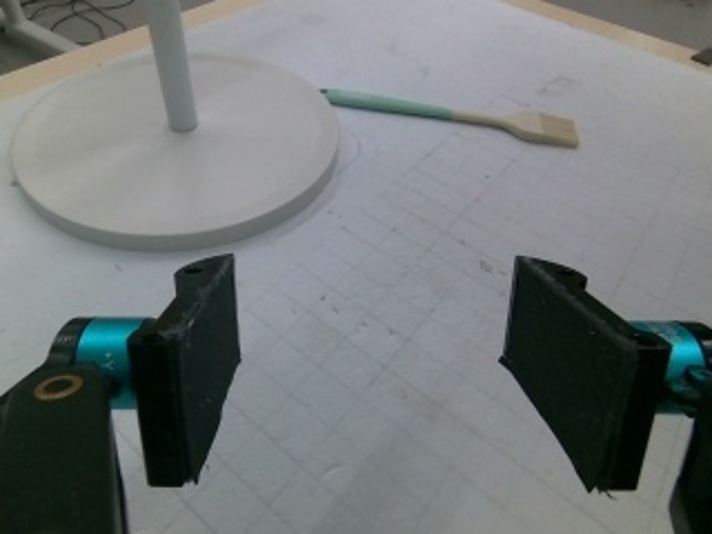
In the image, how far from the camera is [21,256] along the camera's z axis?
0.795 ft

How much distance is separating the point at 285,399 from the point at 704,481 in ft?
0.538

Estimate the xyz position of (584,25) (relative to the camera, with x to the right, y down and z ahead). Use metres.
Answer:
(0.244, -0.260, 0.531)

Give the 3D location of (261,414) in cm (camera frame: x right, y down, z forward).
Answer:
(-4.1, 6.3, 20.4)

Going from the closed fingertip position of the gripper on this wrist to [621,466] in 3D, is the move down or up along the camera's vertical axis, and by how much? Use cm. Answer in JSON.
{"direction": "down", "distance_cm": 2.4}

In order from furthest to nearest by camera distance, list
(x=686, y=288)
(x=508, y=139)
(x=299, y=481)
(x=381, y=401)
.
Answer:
1. (x=508, y=139)
2. (x=686, y=288)
3. (x=381, y=401)
4. (x=299, y=481)

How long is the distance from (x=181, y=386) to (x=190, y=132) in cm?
27.5

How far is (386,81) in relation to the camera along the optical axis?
402 millimetres

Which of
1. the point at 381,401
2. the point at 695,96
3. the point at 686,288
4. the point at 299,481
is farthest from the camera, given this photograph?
the point at 695,96

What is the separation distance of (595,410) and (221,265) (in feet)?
0.246

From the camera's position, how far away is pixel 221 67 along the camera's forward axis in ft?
1.208

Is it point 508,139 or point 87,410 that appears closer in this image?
point 87,410

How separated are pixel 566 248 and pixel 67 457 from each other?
0.953ft

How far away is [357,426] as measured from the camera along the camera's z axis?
0.675 ft

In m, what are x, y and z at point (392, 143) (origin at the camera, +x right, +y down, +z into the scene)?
(0.025, -0.088, 0.345)

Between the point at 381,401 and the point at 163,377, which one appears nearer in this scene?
the point at 163,377

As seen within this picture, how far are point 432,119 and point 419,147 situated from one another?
41 mm

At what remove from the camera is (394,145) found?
1.127 feet

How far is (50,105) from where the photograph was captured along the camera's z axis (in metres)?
0.315

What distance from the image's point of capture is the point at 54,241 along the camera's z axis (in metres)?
0.252

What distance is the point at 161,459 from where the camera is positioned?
0.073 meters

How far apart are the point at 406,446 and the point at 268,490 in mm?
59

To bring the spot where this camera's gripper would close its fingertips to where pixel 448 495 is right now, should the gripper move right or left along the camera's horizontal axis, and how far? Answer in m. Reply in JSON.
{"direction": "right", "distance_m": 0.033}

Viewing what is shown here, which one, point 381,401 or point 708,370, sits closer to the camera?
point 708,370

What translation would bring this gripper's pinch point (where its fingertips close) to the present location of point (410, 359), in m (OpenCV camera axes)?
(0.023, 0.036, 0.117)

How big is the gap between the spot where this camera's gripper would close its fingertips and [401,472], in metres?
0.112

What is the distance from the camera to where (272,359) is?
0.222 metres
